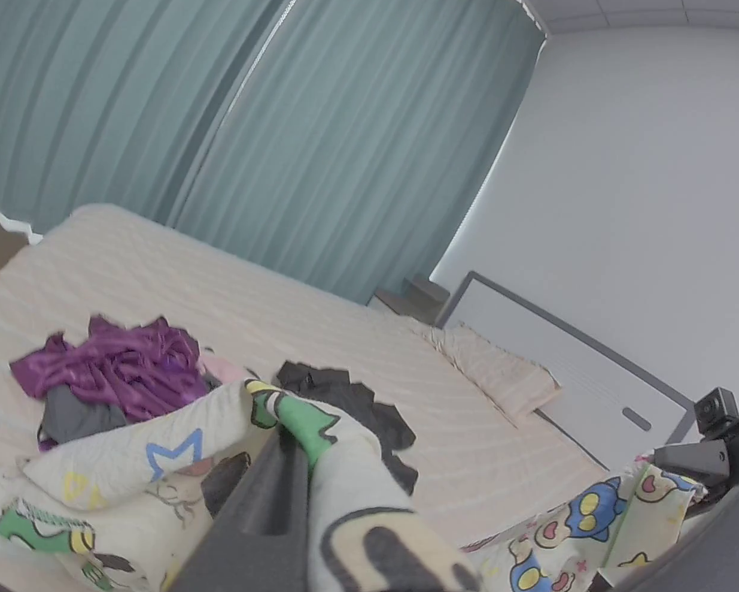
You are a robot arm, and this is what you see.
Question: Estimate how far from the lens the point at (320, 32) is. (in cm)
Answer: approx. 119.4 cm

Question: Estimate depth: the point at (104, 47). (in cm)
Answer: approx. 76.4 cm

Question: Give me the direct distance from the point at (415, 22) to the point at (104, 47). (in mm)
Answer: approx. 1662 mm

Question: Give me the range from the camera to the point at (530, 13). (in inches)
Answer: approx. 67.5 in

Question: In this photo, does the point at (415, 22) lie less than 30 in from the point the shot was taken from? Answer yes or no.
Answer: no

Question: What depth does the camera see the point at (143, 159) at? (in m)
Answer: approx. 1.086 m

